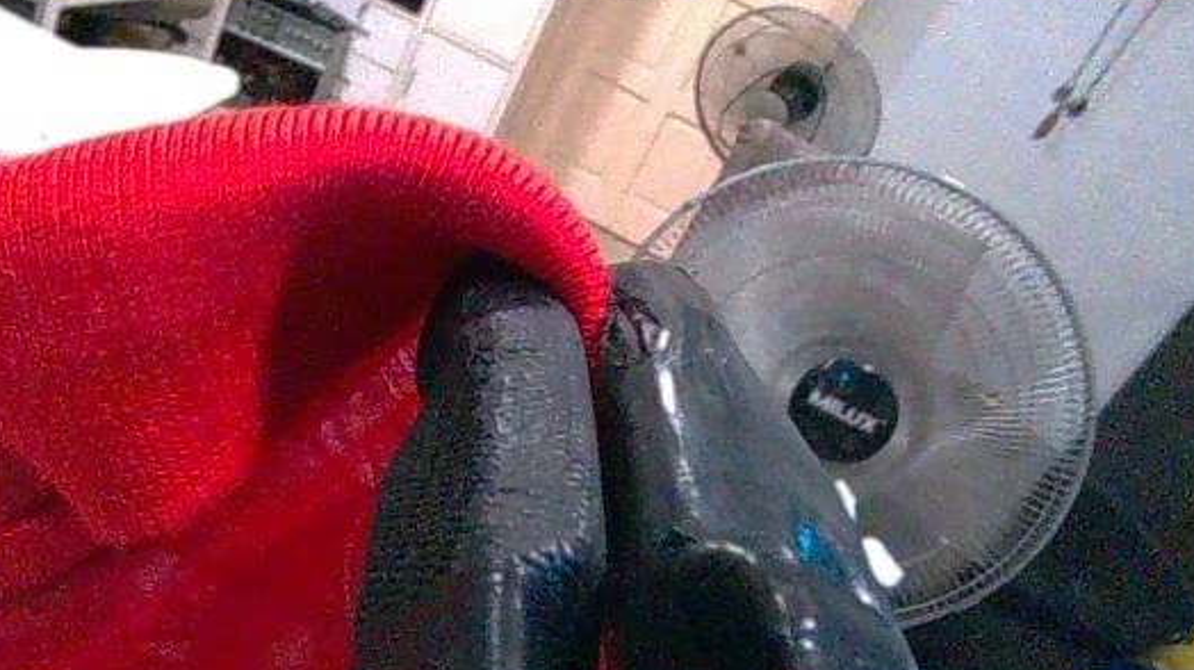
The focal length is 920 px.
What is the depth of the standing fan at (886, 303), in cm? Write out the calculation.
Actual span ~ 37.2 cm
Endpoints: (800, 163), (1039, 548)
Span in the image = sqrt((1039 - 800)**2 + (548 - 163)**2) = 453 px
Depth = focal length * actual span / span in the image = 920 * 37.2 / 453 = 75.5 cm
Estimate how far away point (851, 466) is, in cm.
76.7
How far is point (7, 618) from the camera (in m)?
0.104
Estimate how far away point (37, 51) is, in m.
0.770
